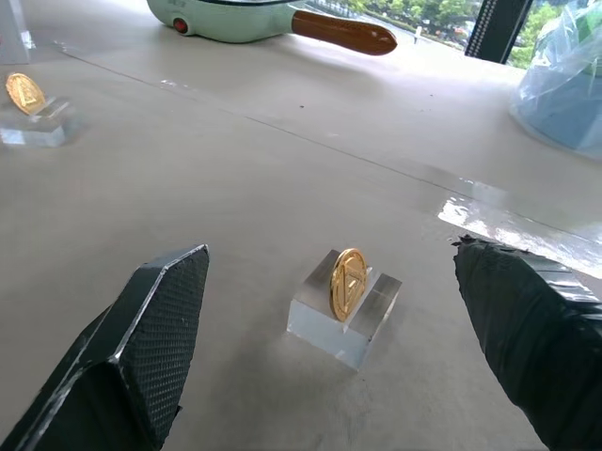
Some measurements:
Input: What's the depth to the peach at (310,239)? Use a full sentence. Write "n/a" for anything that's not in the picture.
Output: n/a
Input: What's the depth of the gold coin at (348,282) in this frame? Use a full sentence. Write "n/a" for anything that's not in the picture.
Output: The gold coin at (348,282) is at a depth of 0.132 meters.
